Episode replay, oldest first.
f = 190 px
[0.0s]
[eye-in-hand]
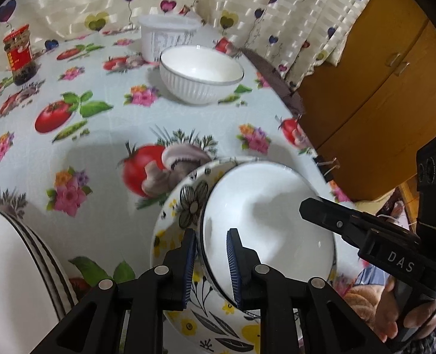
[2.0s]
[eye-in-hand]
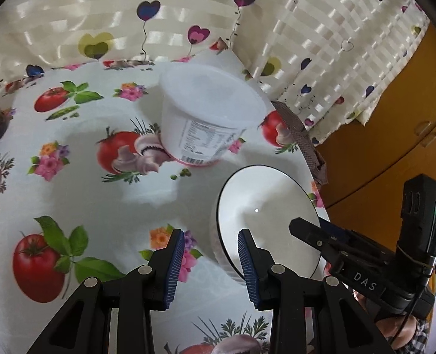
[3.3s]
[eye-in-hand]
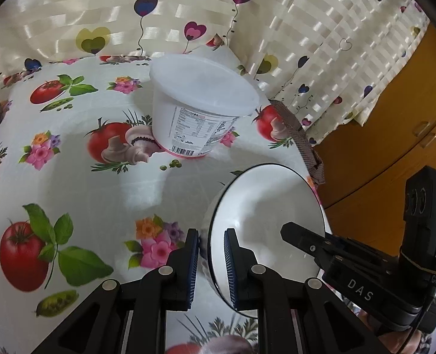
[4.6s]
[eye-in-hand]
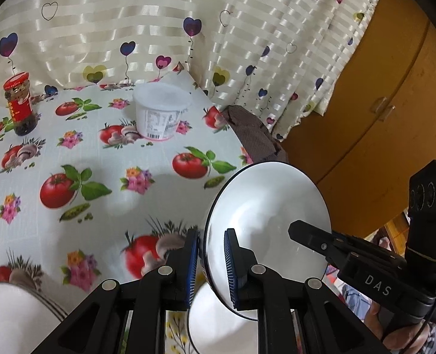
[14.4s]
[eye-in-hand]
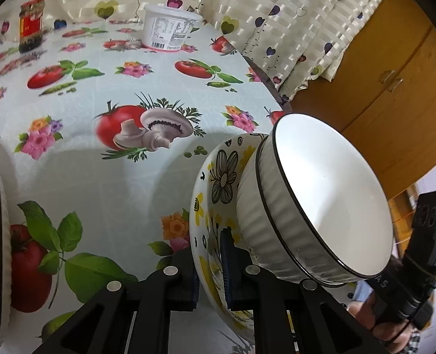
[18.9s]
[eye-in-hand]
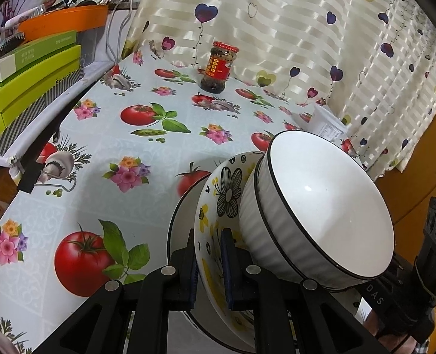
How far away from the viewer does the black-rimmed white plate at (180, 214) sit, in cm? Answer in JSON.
{"estimate_cm": 12.8}
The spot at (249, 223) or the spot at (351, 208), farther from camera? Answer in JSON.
{"estimate": "spot at (351, 208)"}
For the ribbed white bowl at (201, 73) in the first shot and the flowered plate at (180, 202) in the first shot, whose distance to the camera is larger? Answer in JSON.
{"estimate": "ribbed white bowl"}
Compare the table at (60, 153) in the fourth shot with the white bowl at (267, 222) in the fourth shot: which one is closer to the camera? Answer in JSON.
{"estimate": "white bowl"}
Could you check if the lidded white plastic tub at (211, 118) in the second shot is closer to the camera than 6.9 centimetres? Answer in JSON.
{"estimate": false}
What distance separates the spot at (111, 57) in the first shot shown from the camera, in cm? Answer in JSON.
{"estimate_cm": 27.2}
